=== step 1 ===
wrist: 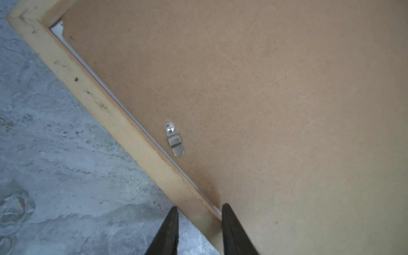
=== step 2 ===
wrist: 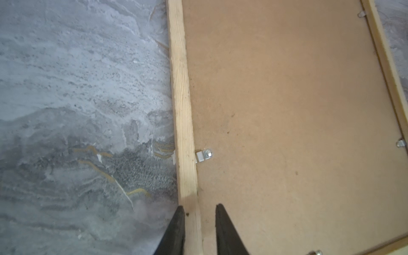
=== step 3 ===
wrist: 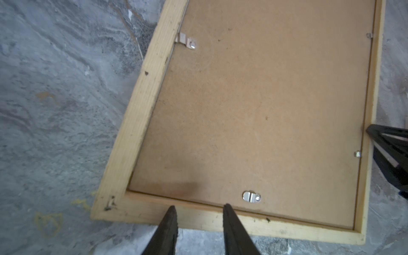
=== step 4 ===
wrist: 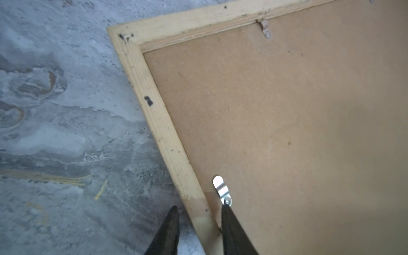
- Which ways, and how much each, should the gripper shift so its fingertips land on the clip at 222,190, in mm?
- Right: 18 mm; up: 4 mm; forward: 14 mm
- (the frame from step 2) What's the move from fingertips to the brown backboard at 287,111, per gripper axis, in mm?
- Right: 100 mm; up: 35 mm; forward: 91 mm
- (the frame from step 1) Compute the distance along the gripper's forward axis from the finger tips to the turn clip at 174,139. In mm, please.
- About 35 mm
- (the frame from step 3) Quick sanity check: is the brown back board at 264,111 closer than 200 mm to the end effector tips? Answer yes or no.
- Yes
